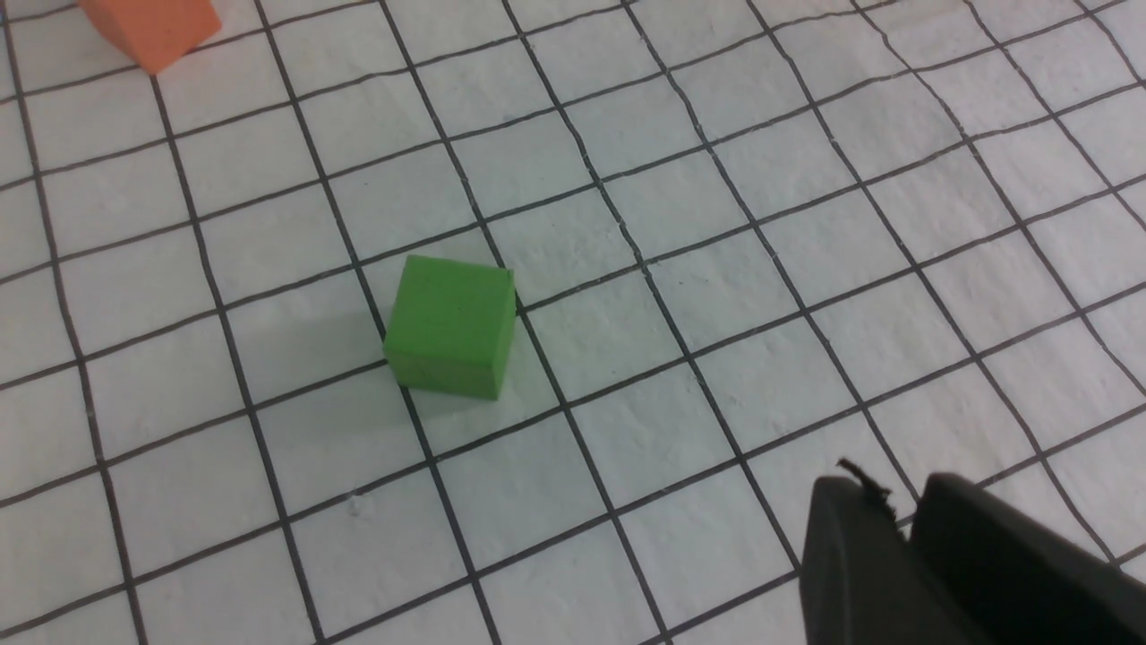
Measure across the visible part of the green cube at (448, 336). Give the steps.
Physical size: about 4.5 cm
Endpoints: (440, 391), (460, 262)
Size in pixels = sqrt((460 - 440)^2 + (391 - 262)^2) = 131 px
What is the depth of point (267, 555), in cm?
25.3
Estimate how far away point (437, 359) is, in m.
0.252
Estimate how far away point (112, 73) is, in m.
0.328
